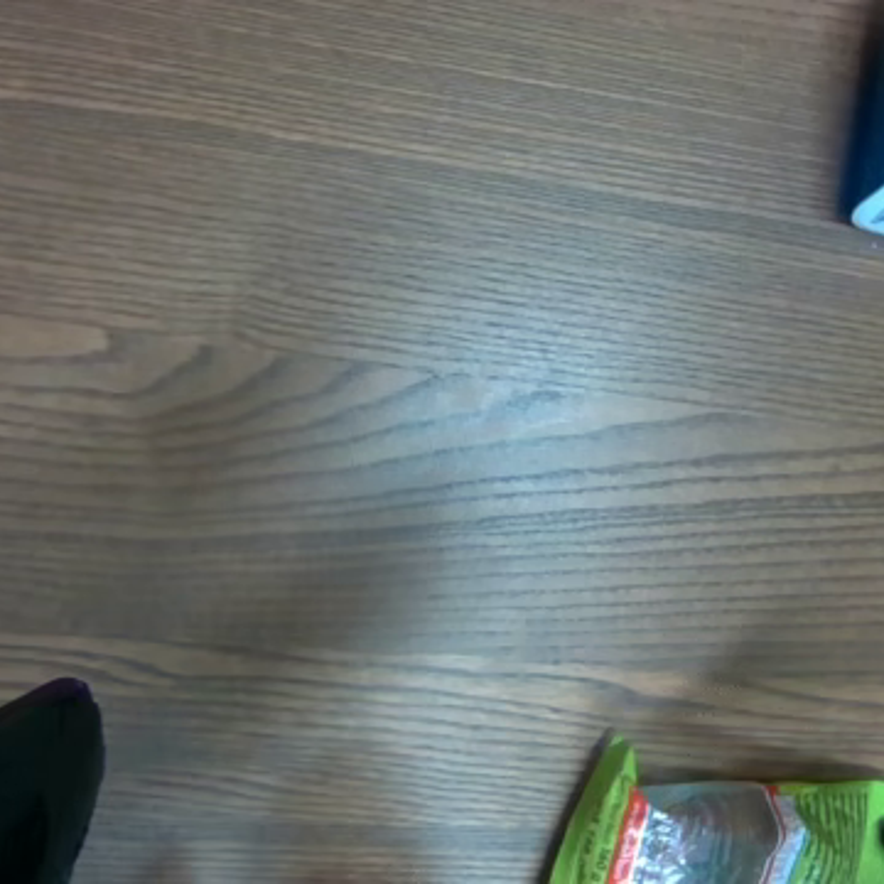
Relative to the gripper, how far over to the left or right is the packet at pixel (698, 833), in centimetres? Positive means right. 8.6
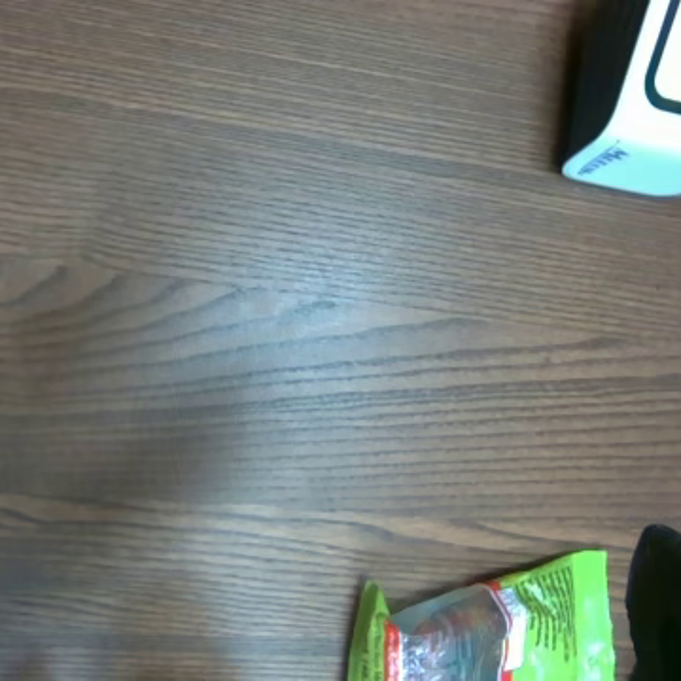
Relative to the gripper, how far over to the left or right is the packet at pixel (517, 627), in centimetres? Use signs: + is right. 12.7
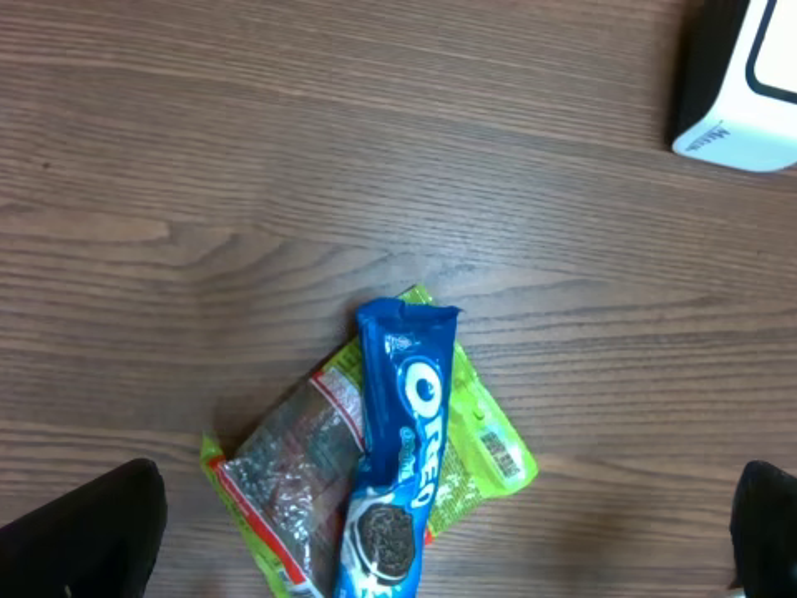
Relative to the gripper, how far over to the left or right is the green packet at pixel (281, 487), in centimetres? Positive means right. -8.7
